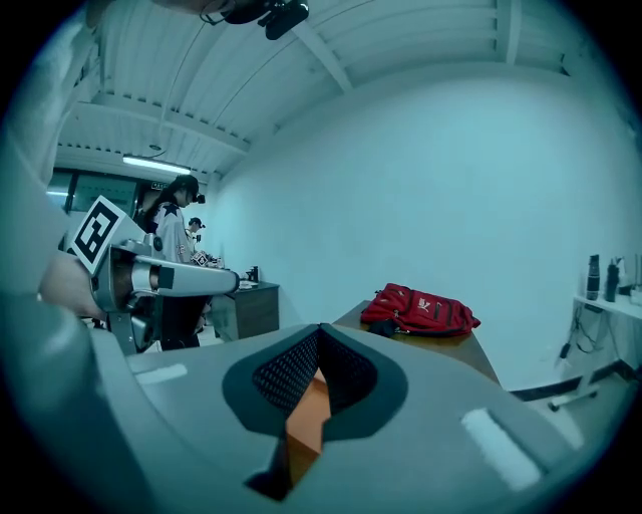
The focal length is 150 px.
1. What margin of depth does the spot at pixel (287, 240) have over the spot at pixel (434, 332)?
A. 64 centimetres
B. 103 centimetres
B
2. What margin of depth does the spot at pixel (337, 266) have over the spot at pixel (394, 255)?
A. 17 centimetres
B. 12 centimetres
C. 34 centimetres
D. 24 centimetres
D
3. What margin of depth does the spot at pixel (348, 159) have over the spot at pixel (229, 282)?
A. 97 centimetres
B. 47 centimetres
A
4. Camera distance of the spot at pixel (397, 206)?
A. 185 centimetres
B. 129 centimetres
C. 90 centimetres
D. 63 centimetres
C
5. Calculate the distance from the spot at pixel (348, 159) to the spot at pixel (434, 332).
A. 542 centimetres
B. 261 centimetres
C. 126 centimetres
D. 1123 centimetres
C
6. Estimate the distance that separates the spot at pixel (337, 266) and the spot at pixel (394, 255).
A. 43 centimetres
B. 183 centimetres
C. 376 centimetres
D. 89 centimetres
A
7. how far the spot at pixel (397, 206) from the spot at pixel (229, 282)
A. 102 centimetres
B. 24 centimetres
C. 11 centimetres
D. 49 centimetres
A
